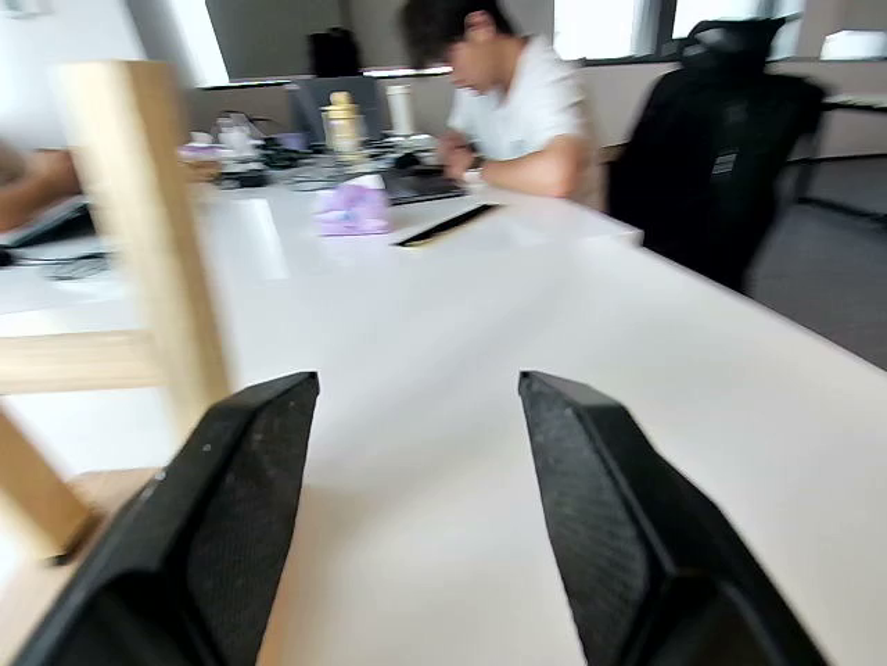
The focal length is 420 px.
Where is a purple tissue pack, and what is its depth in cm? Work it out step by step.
Position in the image: (352, 208)
Opposite edges: (315, 211), (387, 203)
Size in the image = sqrt((387 - 315)**2 + (211 - 203)**2) = 72 px
True size ~ 12.0 cm
Depth = focal length * true size / size in the image = 420 * 12.0 / 72 = 70.0 cm
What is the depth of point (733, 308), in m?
0.435
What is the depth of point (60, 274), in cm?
63.3
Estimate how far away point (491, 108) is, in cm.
104.1
